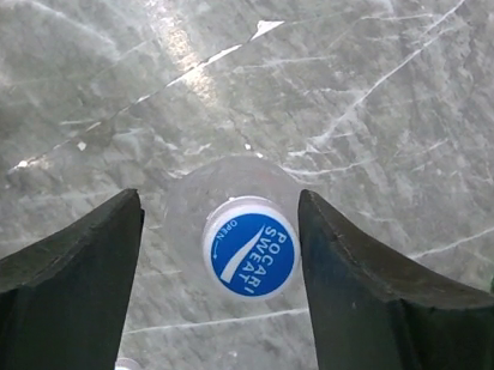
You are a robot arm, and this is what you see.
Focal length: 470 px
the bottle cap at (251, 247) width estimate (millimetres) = 28
